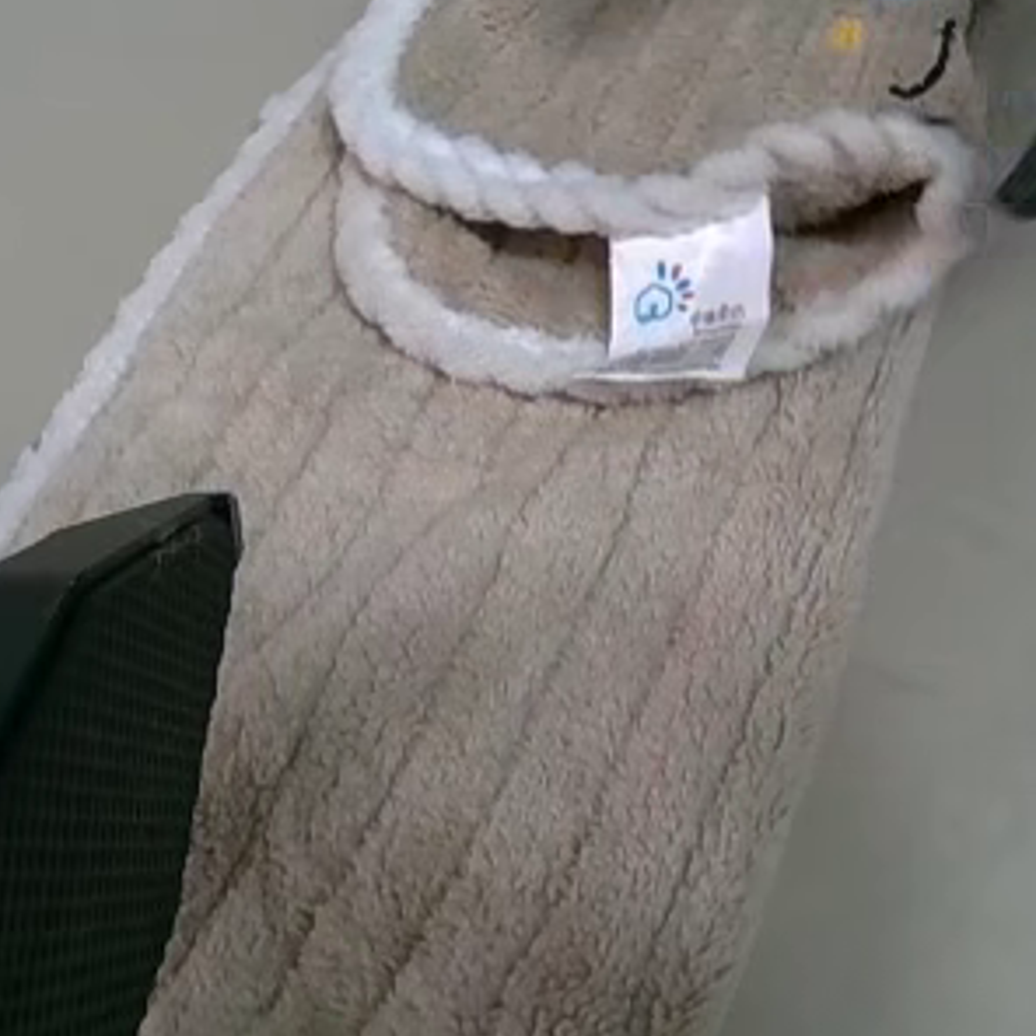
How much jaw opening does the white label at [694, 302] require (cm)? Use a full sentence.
The white label at [694, 302] has a width of 2.2cm.
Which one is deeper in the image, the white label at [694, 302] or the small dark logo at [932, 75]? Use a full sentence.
Between the small dark logo at [932, 75] and the white label at [694, 302], the more distant from the lens is the small dark logo.
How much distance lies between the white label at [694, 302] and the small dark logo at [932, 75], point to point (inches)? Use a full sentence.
From the white label at [694, 302] to the small dark logo at [932, 75] it is 2.9in.
